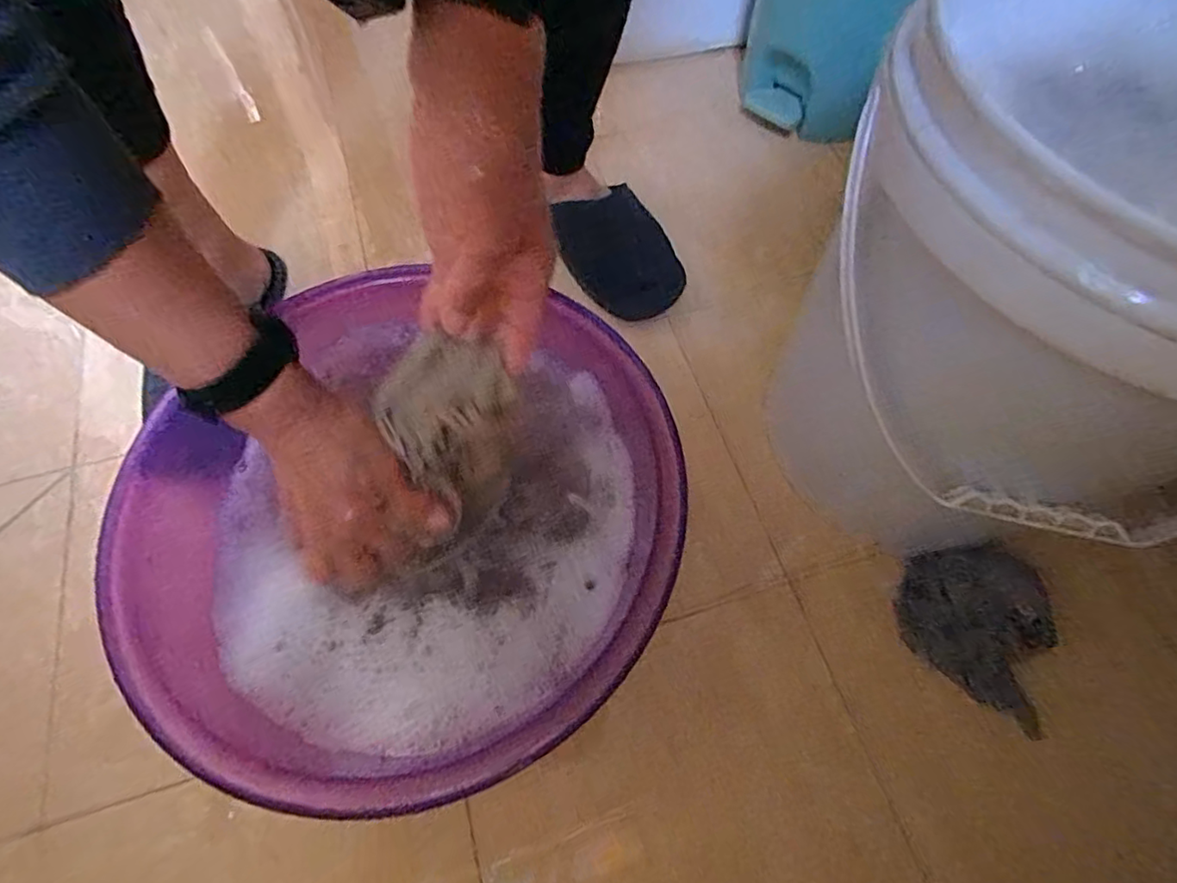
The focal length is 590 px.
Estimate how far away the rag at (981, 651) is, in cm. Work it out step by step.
Edge pixels: (907, 558), (1041, 738)
Real span ≈ 17.7 cm
Span in pixels = √((1041 - 907)² + (738 - 558)²) = 224 px
Distance = focal length · real span / span in pixels = 590 · 17.7 / 224 = 46.6 cm
